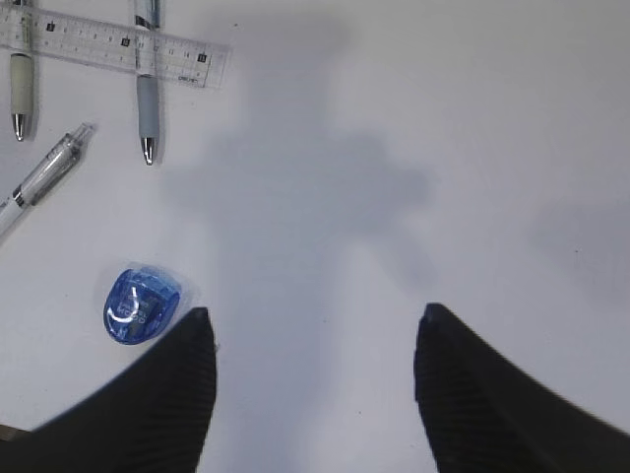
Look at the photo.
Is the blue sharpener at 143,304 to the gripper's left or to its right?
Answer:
Left.
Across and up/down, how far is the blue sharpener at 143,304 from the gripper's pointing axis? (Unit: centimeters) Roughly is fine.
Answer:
Left 10 centimeters, down 9 centimeters.
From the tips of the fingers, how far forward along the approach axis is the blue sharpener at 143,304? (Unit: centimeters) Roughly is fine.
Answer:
14 centimeters.
